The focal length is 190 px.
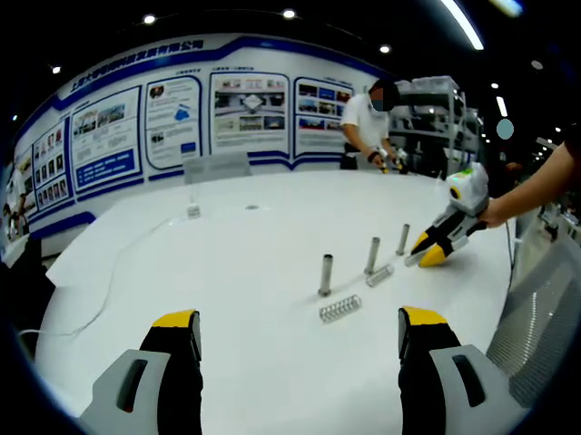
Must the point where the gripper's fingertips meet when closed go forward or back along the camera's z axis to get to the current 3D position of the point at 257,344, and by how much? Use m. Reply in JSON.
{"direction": "forward", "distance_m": 0.049}

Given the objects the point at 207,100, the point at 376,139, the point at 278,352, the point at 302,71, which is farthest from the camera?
the point at 302,71

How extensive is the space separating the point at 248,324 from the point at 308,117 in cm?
250.2

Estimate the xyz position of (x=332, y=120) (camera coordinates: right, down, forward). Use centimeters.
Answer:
(50.4, -140.5, 235.9)

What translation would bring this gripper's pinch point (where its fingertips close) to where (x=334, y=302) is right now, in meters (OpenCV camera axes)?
(0.044, 0.042, 0.107)

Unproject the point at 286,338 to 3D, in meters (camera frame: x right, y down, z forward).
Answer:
(-0.010, 0.122, 0.174)

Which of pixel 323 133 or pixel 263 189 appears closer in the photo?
pixel 263 189

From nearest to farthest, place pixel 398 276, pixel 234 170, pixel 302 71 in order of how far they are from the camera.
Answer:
pixel 398 276 < pixel 234 170 < pixel 302 71

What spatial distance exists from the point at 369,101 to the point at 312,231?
1420 millimetres

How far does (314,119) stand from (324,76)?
68.8 centimetres

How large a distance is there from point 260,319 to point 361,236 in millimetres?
272

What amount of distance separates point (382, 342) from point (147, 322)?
0.917ft

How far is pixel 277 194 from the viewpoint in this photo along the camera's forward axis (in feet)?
2.248

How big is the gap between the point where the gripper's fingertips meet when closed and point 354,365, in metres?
0.097

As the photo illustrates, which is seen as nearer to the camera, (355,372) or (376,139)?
(355,372)

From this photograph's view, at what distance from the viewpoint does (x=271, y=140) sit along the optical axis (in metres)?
2.153

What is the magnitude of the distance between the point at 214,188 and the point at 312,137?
189.6cm

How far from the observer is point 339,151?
2.591 metres

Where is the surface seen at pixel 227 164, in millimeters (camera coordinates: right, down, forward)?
(-423, -354, 1096)

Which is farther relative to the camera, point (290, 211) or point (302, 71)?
point (302, 71)

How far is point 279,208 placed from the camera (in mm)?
540

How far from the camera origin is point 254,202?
0.604 meters

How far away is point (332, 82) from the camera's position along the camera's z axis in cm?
213.5

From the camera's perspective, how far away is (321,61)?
1949 millimetres

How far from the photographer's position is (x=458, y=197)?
0.231 metres

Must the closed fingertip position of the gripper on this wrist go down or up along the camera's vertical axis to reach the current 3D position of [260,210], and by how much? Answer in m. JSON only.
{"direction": "up", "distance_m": 0.089}

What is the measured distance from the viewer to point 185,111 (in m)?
1.589
